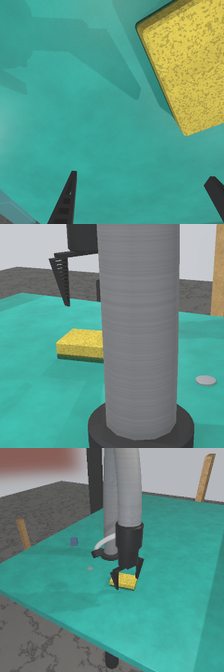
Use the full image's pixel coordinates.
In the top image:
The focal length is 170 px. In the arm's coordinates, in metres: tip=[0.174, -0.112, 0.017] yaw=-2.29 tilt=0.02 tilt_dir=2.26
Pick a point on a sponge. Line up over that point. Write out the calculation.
Sponge: pixel (195, 59)
Where the gripper would land: (127, 120)
Offset right in the picture ~ 0.024 m
Offset up in the picture ~ 0.065 m
Picture right, in the arm's axes = (cos(yaw), sin(yaw)) = (cos(-2.29), sin(-2.29)) = (-0.659, -0.752)
Picture up, in the arm's axes = (-sin(yaw), cos(yaw)) = (0.752, -0.659)
Move = offset right * picture right + offset up * picture up = 0.024 * (-0.659, -0.752) + 0.065 * (0.752, -0.659) = (0.033, -0.061) m
Goal = tip + move = (0.174, -0.112) + (0.033, -0.061) = (0.207, -0.173) m
Distance to move = sqrt(0.033**2 + (-0.061)**2) = 0.069 m
Lined up before the move (within 0.02 m)? 0.069 >= 0.02, so no
